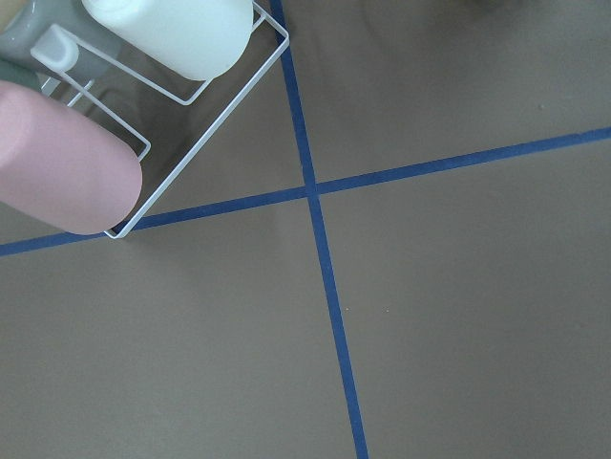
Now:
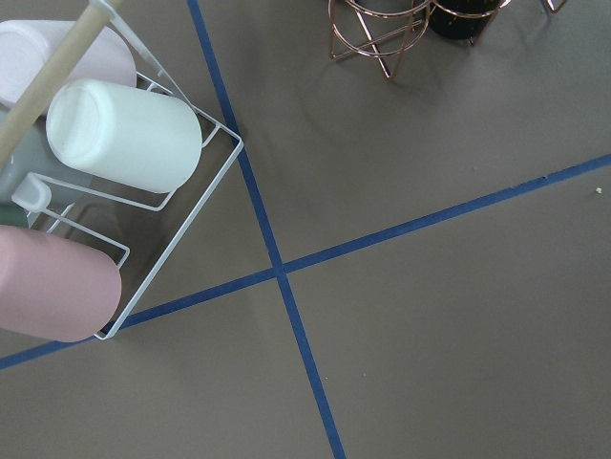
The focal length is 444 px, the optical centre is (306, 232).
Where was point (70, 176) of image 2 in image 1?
[97, 39]
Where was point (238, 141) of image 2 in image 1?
[284, 37]
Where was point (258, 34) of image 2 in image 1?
out of view
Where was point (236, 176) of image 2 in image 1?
[276, 78]
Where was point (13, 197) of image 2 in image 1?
[33, 51]
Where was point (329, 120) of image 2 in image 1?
[390, 28]
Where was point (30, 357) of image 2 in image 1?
[33, 247]
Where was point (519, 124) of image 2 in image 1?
[601, 63]
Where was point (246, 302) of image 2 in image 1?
[272, 219]
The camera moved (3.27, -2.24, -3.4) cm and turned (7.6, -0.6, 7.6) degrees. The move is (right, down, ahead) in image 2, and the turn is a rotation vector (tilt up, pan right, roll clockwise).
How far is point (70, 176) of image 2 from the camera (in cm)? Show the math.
Match in image 1: (97, 39)
Lens distortion: small
With the camera's turn undone = (97, 39) rotated by (-7.6, 0.6, -7.6) degrees = (93, 133)
Disparity in y = 133 - 176 = -43 px
Pixels from centre = 133 - 232 = -99 px
Depth = (focal length * move down - pixels from centre * move ahead) / disparity = (444 * (-2.24) - (-99) * (-3.4)) / (-43) = (-994.56 - 336.6) / (-43) = -1331.16 / (-43) = 31.0 cm
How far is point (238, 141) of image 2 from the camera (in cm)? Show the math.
Match in image 1: (284, 37)
Lens distortion: small
With the camera's turn undone = (284, 37) rotated by (-7.6, 0.6, -7.6) degrees = (269, 108)
Disparity in y = 108 - 141 = -33 px
Pixels from centre = 108 - 232 = -124 px
Depth = (focal length * move down - pixels from centre * move ahead) / disparity = (444 * (-2.24) - (-124) * (-3.4)) / (-33) = (-994.56 - 421.6) / (-33) = -1416.16 / (-33) = 42.9 cm
